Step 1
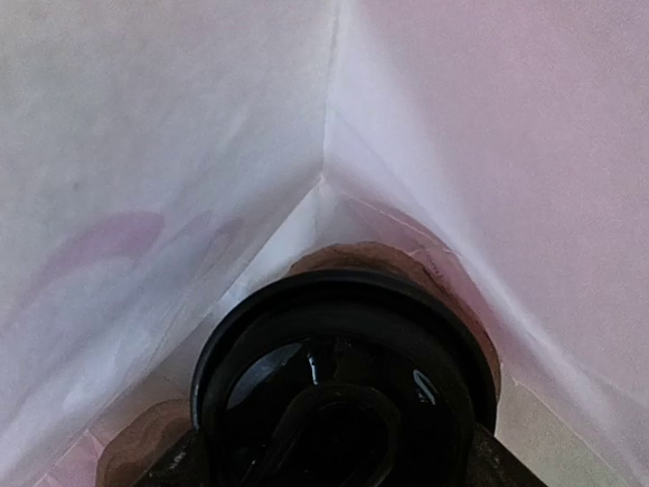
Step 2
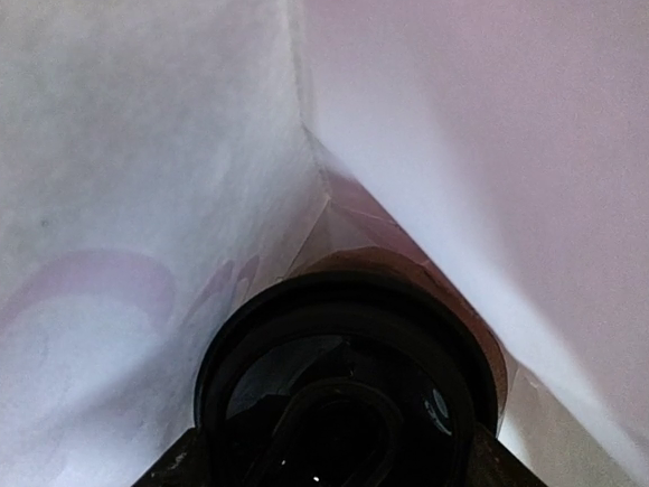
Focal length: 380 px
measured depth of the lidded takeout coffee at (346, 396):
81 millimeters.
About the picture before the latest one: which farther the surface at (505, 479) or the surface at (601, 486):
The surface at (601, 486).
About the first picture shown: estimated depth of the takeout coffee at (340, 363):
83 millimeters.
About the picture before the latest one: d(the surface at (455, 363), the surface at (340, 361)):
28 millimeters.
